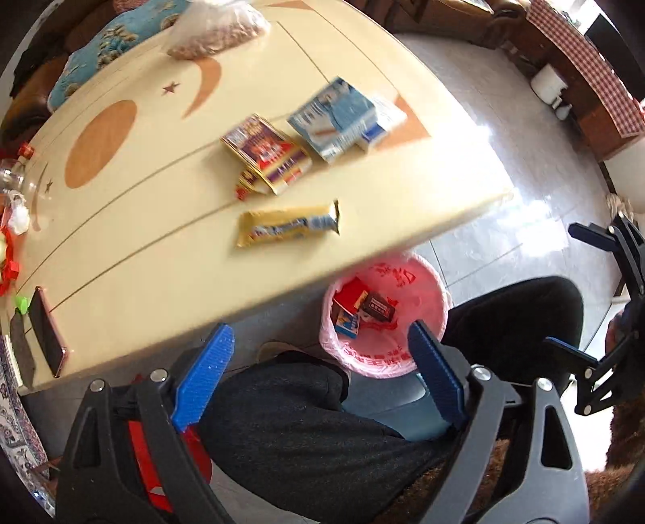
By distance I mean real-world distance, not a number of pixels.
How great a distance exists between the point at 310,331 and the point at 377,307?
8.14 inches

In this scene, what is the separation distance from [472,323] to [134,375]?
3.542 feet

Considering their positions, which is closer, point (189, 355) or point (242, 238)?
point (189, 355)

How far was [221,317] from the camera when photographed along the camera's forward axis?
252mm

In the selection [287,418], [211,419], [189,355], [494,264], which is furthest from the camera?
[494,264]

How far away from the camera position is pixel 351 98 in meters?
0.23

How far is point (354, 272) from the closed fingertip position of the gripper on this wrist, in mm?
166

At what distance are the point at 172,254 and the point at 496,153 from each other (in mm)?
1254

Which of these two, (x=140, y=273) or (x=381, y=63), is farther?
(x=381, y=63)

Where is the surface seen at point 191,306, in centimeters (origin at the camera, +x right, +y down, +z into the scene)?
(-14.9, 5.4, 25.0)

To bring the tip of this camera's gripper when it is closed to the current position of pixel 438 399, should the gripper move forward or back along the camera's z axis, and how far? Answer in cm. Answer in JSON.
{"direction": "back", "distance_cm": 5.7}

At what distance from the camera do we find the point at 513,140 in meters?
0.90

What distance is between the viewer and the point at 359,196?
0.28 m

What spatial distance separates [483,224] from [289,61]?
0.84 metres

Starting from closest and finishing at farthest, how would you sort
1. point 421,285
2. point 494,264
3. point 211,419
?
1. point 211,419
2. point 421,285
3. point 494,264

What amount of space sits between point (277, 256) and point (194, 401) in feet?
0.67

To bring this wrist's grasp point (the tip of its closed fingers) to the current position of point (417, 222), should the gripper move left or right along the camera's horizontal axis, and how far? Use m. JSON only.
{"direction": "right", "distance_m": 0.113}

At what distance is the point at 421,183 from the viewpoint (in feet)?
0.95

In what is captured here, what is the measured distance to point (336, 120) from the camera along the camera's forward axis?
23.6cm

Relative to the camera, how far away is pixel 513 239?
796 millimetres

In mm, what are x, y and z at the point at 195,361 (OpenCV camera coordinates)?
(-48, 39, 79)

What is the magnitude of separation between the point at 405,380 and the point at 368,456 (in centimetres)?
45.0

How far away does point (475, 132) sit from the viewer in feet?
1.04

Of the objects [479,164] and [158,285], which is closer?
[158,285]

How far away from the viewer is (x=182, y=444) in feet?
0.15

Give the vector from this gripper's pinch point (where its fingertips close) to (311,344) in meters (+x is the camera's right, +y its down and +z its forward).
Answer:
(-0.035, 0.218, 0.572)

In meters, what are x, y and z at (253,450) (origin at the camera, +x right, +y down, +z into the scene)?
(-0.078, 0.216, 0.211)
